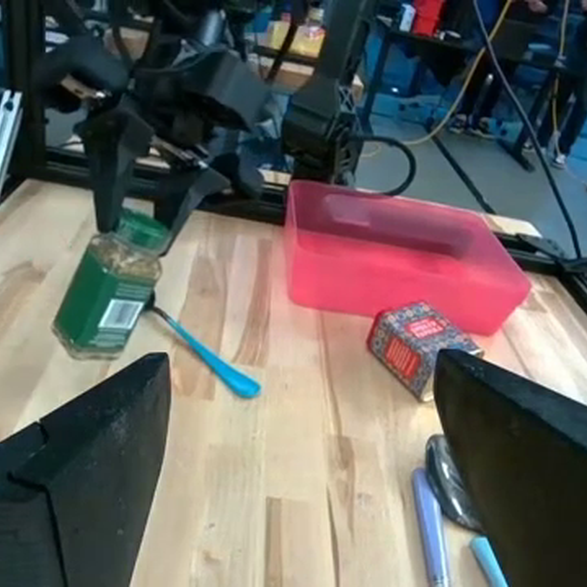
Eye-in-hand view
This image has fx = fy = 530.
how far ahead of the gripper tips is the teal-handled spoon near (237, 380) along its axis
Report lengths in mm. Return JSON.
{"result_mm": 289}

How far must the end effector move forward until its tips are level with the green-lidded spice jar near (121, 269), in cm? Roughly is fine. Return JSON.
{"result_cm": 23}

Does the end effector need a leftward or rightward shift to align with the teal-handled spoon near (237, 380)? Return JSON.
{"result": "left"}

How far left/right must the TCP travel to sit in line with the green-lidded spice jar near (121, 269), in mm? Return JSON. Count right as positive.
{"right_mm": -104}

